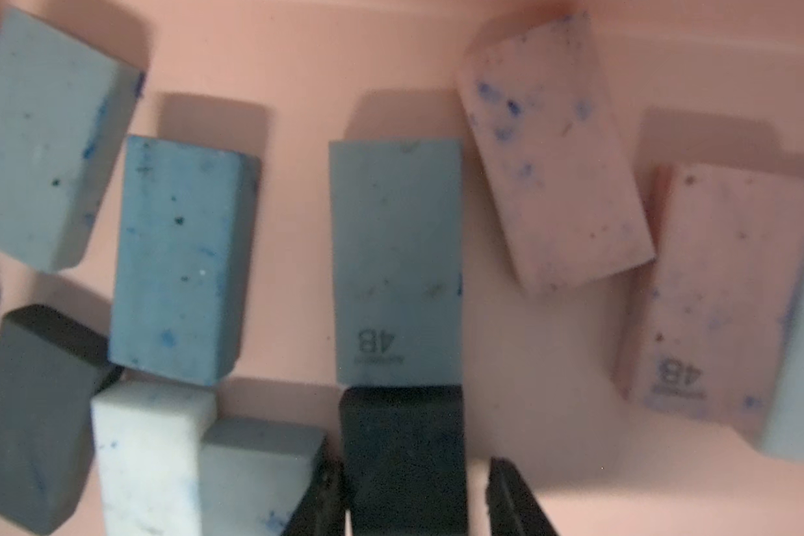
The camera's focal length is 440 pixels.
Operator: Name the horizontal side of the gripper, as seen in the picture, where the dark grey rectangular rubber eraser at (30, 442) is. Format: JSON
Robot: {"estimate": "left"}
Operator: Should the robot shift its gripper right or left to close the space between the gripper and the blue eraser at (190, 188)? Format: JSON
Robot: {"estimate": "left"}
Operator: Ignoring horizontal offset, is the blue eraser at (190, 188) down or up from the dark grey rectangular rubber eraser at (30, 442) in the frame? Format: JSON
Robot: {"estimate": "up"}
